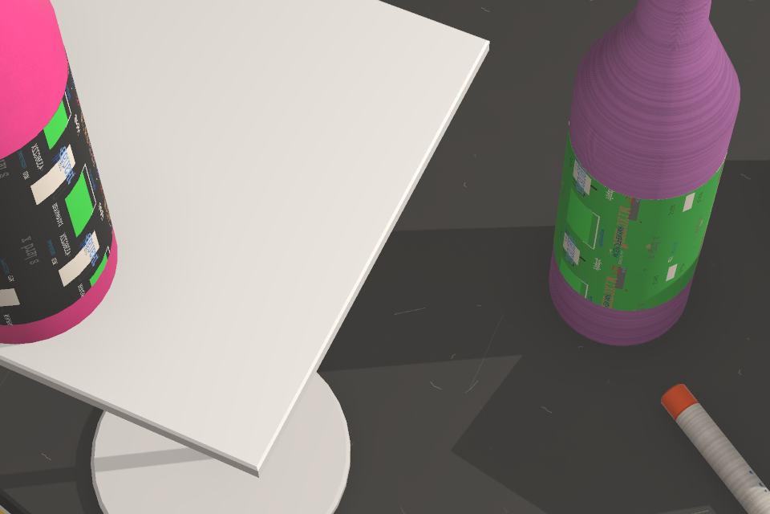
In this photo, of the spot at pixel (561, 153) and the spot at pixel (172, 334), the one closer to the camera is the spot at pixel (172, 334).
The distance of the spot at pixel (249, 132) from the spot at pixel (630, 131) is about 19.9 centimeters.
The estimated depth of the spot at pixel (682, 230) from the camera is 91.1 centimeters.
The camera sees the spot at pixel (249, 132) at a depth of 72.9 centimeters.
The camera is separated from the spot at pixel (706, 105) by 83.7 centimeters.
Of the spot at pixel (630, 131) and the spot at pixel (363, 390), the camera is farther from the spot at pixel (363, 390).
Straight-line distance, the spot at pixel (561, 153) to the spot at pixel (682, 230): 17.1 centimeters.
